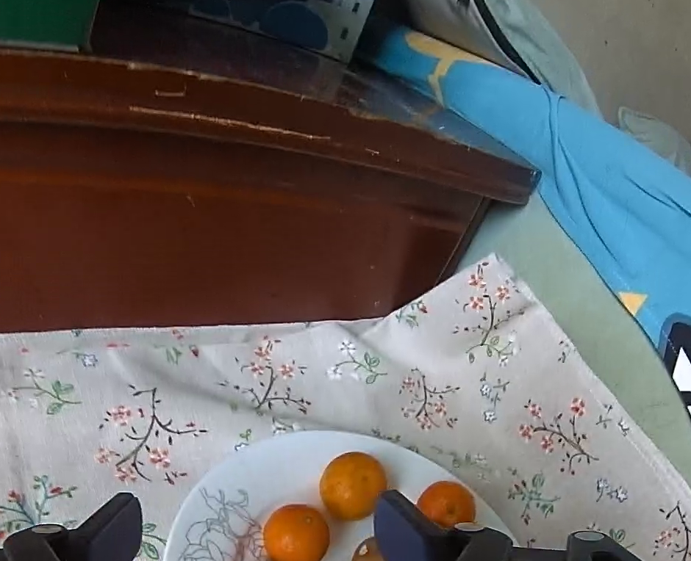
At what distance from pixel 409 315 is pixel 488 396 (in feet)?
0.270

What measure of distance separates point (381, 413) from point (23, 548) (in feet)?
0.939

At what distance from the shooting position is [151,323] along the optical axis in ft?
1.006

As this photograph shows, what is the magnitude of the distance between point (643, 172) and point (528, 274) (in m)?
0.115

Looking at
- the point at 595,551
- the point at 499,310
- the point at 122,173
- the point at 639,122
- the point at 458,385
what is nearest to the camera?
the point at 595,551

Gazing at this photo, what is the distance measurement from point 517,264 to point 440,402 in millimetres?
116

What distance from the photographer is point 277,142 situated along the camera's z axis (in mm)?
255

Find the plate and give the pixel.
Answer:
(297, 451)

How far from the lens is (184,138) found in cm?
24.3

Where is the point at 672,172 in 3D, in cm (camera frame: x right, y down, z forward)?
(21.5, -7.8, 31.0)

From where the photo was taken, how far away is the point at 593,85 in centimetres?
93.3

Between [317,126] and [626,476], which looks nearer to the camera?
[317,126]

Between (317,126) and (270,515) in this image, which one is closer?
(270,515)

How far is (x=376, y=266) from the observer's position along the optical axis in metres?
0.373

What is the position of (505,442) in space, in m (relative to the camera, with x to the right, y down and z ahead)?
(0.115, 0.109, 0.363)

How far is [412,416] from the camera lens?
1.179ft

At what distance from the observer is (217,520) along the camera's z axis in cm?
22.0

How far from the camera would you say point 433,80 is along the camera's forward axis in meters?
0.459
